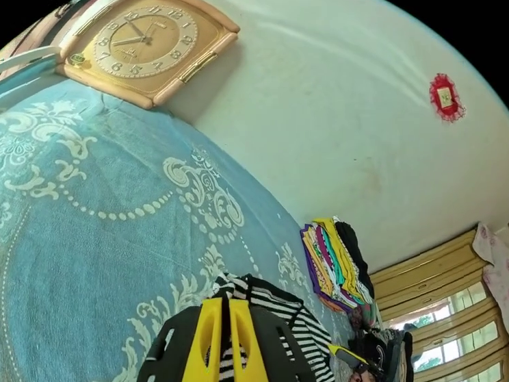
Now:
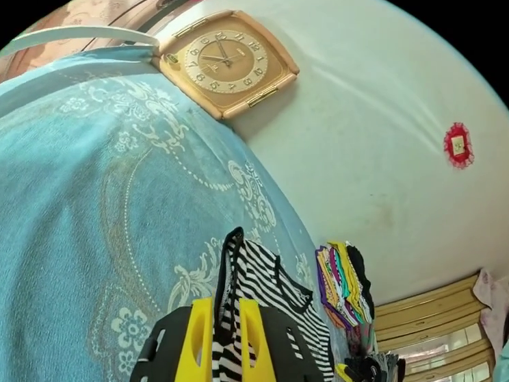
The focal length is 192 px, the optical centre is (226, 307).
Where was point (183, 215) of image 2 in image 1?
[86, 297]
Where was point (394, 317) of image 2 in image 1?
[395, 282]
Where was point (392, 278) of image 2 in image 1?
[387, 242]
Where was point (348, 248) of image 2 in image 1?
[337, 225]
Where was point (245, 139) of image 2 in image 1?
[191, 121]
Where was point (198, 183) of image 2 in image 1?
[107, 224]
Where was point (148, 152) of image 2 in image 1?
[25, 215]
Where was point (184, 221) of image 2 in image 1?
[88, 306]
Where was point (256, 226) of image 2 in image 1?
[214, 241]
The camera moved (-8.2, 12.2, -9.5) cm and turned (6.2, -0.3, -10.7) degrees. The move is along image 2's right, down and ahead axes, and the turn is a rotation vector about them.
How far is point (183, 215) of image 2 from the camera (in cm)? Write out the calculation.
In image 1: (86, 297)
Lens distortion: too large to triangulate
Depth by eye ≈ 27.3 cm
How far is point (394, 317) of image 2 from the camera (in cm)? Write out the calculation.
In image 1: (395, 282)
Lens distortion: too large to triangulate
Depth by eye ≈ 152.7 cm
